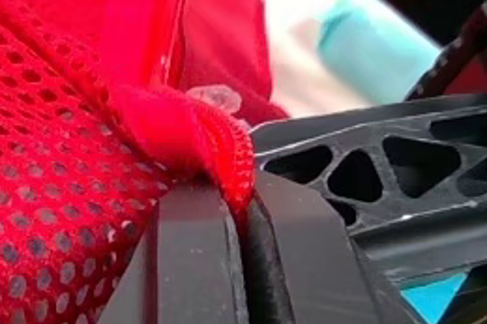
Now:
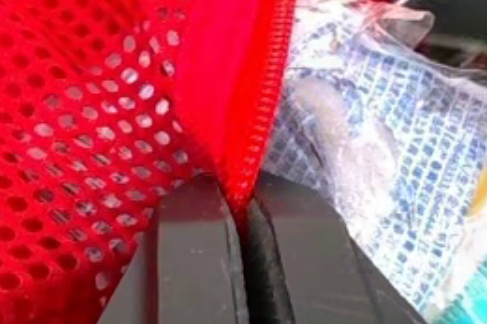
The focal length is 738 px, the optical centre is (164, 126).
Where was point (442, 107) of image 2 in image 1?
hidden
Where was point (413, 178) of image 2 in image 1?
out of view
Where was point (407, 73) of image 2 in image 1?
hidden
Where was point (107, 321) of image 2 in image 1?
on the gripper
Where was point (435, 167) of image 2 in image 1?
out of view
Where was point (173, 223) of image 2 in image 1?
on the gripper
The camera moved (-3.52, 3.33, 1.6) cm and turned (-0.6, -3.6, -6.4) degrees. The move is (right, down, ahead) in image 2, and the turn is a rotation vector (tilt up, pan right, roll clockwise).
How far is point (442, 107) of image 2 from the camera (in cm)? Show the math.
Same point in image 1: hidden, so can't triangulate
Depth by eye ~ 11.1 cm
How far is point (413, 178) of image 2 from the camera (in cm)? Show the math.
Same point in image 1: out of view, so can't triangulate
Depth by eye ~ 10.3 cm
